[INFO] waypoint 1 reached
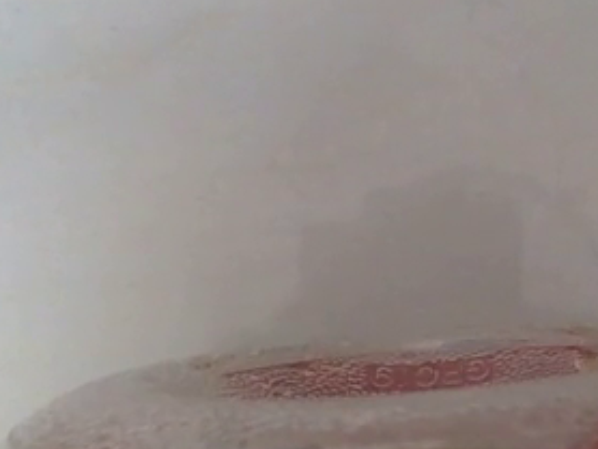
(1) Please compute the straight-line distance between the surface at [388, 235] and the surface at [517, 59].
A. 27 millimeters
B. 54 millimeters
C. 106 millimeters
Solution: A
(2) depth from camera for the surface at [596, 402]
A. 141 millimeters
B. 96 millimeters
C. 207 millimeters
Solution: B
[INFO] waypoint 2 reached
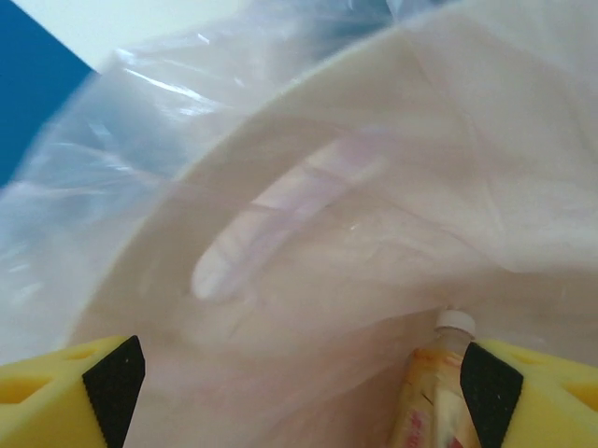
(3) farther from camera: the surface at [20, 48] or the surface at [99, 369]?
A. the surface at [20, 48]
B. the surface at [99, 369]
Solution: A
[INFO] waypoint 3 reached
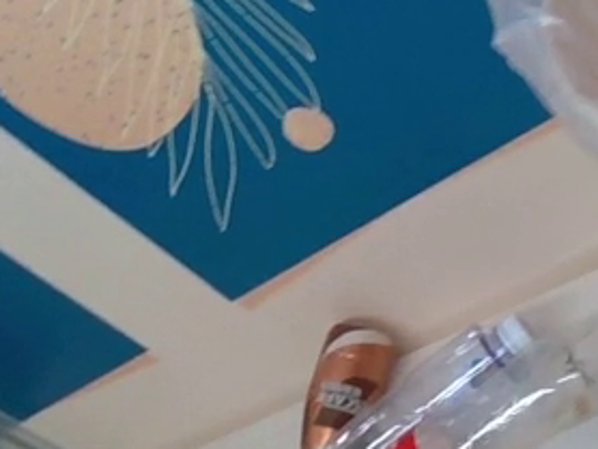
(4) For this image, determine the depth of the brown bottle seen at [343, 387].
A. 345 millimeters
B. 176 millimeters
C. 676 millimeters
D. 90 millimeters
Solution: C
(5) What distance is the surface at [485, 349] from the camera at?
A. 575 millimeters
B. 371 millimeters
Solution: A
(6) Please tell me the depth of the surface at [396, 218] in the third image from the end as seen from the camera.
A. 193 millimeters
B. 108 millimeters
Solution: B
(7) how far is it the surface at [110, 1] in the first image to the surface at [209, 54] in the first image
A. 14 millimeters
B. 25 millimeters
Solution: A
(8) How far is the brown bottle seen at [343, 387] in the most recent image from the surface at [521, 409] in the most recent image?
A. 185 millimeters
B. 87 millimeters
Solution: A
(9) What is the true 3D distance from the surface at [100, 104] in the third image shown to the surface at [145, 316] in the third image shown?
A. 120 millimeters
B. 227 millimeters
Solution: B
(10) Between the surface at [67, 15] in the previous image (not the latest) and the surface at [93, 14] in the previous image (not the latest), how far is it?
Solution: 13 millimeters
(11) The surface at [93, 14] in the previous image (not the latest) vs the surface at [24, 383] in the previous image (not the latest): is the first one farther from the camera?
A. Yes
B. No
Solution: A
